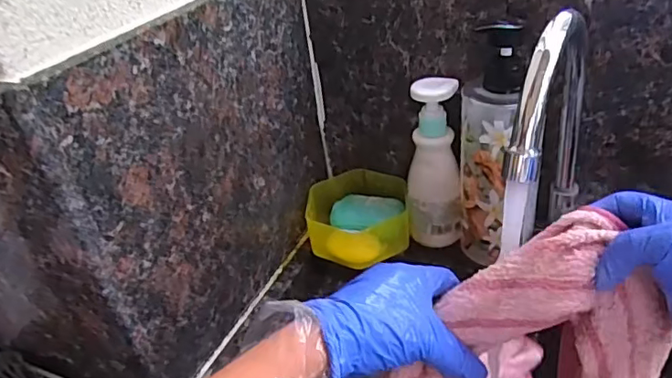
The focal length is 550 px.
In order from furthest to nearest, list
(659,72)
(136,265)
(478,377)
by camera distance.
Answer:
(659,72), (136,265), (478,377)

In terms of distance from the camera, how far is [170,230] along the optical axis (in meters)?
0.445

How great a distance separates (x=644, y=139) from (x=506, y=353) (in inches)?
9.44

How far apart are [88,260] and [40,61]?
131mm

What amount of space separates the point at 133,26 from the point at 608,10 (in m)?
0.386

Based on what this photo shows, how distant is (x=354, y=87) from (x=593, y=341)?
37.4 cm

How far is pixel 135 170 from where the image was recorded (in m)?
0.404

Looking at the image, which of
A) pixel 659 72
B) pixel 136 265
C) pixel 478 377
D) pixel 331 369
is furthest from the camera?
pixel 659 72

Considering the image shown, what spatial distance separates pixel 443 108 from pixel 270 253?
0.773 feet

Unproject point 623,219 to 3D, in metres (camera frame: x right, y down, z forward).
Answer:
(0.175, 0.019, 0.328)

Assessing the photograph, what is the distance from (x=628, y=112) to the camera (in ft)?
1.636

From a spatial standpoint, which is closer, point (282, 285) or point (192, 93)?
point (192, 93)

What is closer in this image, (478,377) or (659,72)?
(478,377)

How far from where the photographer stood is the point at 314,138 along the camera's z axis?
641 millimetres

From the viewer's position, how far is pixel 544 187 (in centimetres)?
53.0

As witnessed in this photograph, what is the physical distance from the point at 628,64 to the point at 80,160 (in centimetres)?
44.8

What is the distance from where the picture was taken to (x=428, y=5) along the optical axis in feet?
1.717

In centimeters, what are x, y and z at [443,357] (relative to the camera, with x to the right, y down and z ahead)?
(7.0, 10.9, 35.5)

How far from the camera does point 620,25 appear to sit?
18.21 inches

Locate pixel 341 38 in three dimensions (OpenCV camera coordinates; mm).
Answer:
(6, -160, 582)

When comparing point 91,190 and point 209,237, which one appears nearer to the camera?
point 91,190

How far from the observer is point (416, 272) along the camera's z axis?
383 millimetres

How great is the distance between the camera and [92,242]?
376 mm
